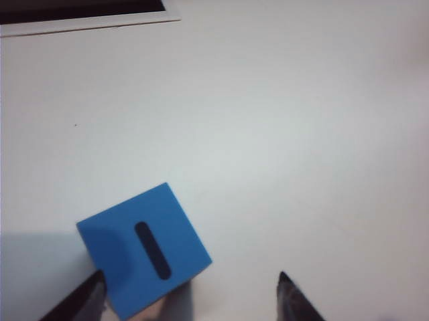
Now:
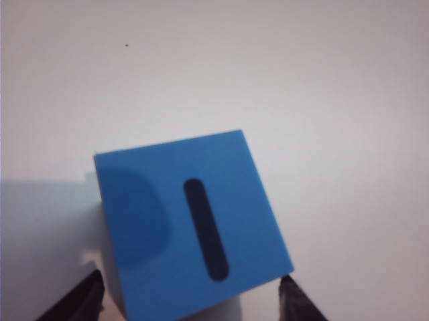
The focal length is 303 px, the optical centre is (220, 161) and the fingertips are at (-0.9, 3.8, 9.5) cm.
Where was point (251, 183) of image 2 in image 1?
[178, 216]
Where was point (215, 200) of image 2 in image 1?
[156, 232]
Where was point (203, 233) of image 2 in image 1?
[152, 254]
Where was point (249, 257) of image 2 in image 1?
[183, 261]
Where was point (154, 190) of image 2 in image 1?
[116, 235]
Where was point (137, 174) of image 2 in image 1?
[104, 229]
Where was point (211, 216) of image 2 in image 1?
[155, 242]
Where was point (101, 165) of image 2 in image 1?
[82, 228]
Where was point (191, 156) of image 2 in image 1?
[136, 208]
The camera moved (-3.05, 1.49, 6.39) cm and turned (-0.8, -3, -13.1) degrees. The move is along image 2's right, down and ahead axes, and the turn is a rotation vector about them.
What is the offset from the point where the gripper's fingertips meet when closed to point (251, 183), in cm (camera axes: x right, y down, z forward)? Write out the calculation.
In image 1: (178, 216)
Lens distortion: small
Corrected for the turn = (178, 216) rotated by (0.8, 3, 13.1) degrees = (183, 202)
Shift in x = 183 - 251 = -68 px
Pixels from centre = 183 - 220 = -37 px
Depth = (focal length * move right - pixels from centre * move ahead) / shift = (303 * (-3.05) - (-37) * 6.39) / (-68) = (-924.15 - (-236.43)) / (-68) = -687.72 / (-68) = 10.1 cm
Right of the camera = (x - centre x) * depth / focal length = (251 - 220) * 10.1 / 303 = 1.0 cm
Down from the camera = (y - centre y) * depth / focal length = (183 - 161) * 10.1 / 303 = 0.7 cm
Offset = (right, down, depth) - fingertips = (1.0, 0.7, 10.1) - (-0.9, 3.8, 9.5) = (1.9, -3.1, 0.6) cm
If I closed now, would that point be between the fingertips? no
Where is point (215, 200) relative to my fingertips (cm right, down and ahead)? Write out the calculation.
In image 1: (156, 232)
Lens distortion: small
Corrected for the turn = (156, 232) rotated by (0.8, 3, 13.1) degrees = (159, 213)
Shift in x = 159 - 215 = -56 px
Pixels from centre = 159 - 220 = -61 px
Depth = (focal length * move right - pixels from centre * move ahead) / shift = (303 * (-3.05) - (-61) * 6.39) / (-56) = (-924.15 - (-389.79)) / (-56) = -534.36 / (-56) = 9.5 cm
Right of the camera = (x - centre x) * depth / focal length = (215 - 220) * 9.5 / 303 = -0.2 cm
Down from the camera = (y - centre y) * depth / focal length = (200 - 161) * 9.5 / 303 = 1.2 cm
Offset = (right, down, depth) - fingertips = (-0.2, 1.2, 9.5) - (-0.9, 3.8, 9.5) = (0.7, -2.6, 0.0) cm
If I closed now, would that point be between the fingertips? no
